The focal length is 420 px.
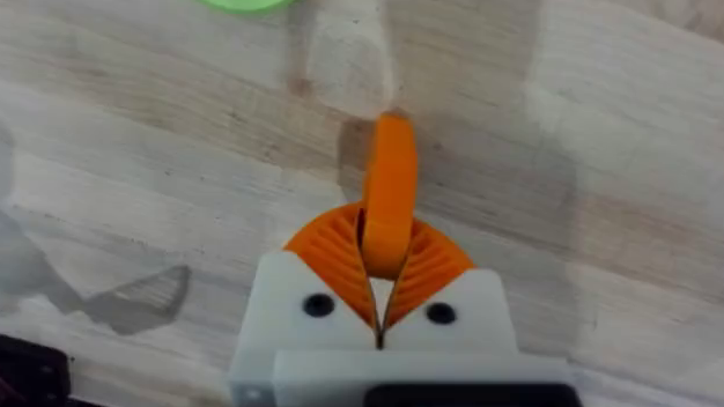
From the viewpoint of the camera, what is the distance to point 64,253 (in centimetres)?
30.5

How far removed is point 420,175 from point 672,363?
24.1 centimetres

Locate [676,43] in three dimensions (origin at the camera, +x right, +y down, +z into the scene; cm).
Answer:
(15.0, -7.7, 19.9)

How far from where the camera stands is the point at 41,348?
14.06 inches

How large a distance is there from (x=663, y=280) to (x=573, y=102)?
0.466 feet

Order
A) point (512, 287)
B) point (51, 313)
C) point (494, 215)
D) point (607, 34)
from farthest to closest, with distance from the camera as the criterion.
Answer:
1. point (51, 313)
2. point (512, 287)
3. point (494, 215)
4. point (607, 34)

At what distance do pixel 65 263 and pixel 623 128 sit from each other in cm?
37.4

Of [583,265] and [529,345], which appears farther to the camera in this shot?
[529,345]

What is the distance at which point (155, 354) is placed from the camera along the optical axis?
1.158 ft

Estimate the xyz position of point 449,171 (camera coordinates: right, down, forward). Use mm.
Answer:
(50, -18, 244)

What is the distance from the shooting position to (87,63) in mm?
230

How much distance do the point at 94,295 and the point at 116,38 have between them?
201mm

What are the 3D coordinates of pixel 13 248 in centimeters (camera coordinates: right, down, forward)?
(-25.0, 3.2, 30.7)

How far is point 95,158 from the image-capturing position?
0.856 ft

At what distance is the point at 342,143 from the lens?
0.790ft

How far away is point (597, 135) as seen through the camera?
0.225 metres

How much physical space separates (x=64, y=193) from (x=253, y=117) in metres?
0.145

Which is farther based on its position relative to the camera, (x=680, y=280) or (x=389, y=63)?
(x=680, y=280)

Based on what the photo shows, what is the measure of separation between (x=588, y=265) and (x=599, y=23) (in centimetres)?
14.7

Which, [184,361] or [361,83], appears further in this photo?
[184,361]

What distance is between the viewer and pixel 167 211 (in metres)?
0.277

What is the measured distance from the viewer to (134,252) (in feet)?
0.978

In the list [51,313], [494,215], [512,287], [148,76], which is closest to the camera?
[148,76]
